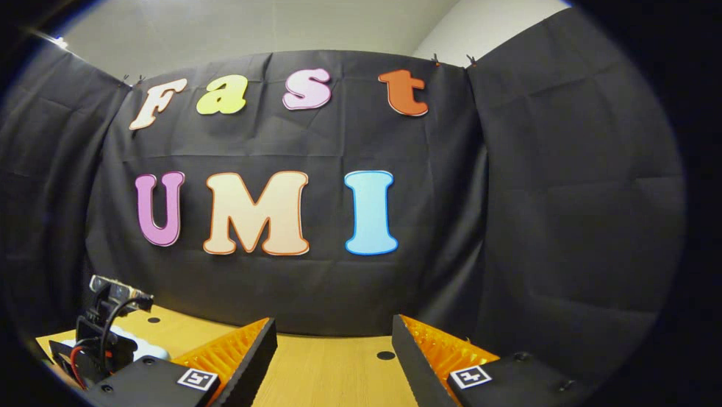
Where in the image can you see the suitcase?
(149, 348)

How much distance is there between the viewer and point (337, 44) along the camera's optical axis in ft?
6.62

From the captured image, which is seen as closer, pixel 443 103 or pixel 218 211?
pixel 218 211

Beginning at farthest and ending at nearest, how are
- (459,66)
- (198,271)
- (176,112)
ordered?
(459,66)
(176,112)
(198,271)

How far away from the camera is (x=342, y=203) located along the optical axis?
0.77 m

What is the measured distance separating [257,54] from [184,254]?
3.480 ft

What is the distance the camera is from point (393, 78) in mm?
902

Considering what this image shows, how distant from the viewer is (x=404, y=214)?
0.79 meters

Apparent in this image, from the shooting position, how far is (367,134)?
832 mm

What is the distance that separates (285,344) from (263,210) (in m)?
0.52

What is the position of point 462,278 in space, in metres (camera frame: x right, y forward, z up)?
(0.406, 0.822, -0.323)

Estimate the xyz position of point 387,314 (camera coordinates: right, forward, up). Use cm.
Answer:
(10.3, 74.1, -43.7)

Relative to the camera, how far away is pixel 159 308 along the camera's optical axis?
2.007 ft

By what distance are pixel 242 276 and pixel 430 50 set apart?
2.45 metres

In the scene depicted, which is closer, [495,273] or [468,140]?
[495,273]

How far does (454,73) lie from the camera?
0.96 metres

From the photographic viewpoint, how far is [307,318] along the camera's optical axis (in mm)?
690

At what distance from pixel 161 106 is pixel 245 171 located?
2.163 ft
